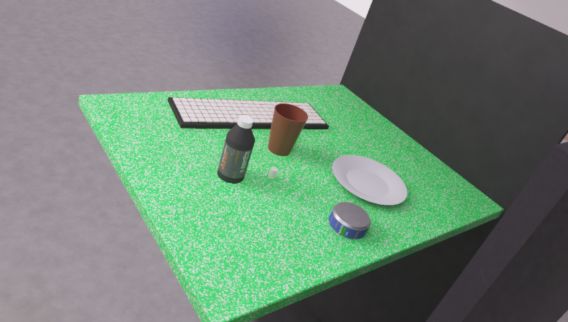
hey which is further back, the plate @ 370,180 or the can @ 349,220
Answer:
the plate
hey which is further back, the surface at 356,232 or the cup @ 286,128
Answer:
the cup @ 286,128
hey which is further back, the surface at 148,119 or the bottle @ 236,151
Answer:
the surface at 148,119
